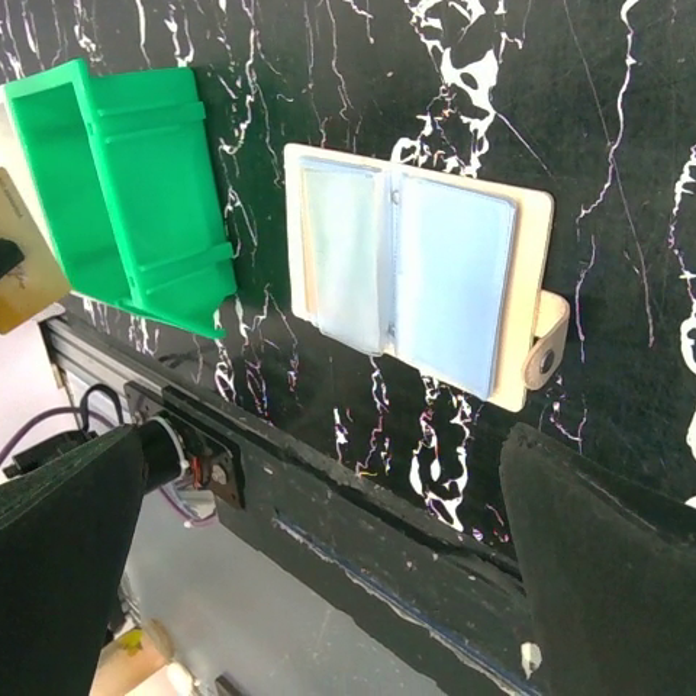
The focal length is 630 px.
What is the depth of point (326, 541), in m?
0.48
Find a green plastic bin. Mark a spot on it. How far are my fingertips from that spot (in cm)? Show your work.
Where the fingertips would meet: pixel (320, 435), depth ≈ 14.9 cm
Green plastic bin: pixel (112, 138), depth ≈ 34.9 cm
Ahead = object depth - fingertip depth = 34.9 - 14.9 = 20.0 cm
Right of the fingertips ≈ -11.9 cm
Down from the fingertips ≈ -14.0 cm
Distance = sqrt(ahead^2 + right^2 + down^2) = sqrt(20.0^2 + (-11.9)^2 + (-14.0)^2) = 27.2 cm
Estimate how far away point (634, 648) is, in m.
0.08
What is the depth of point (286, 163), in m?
0.35
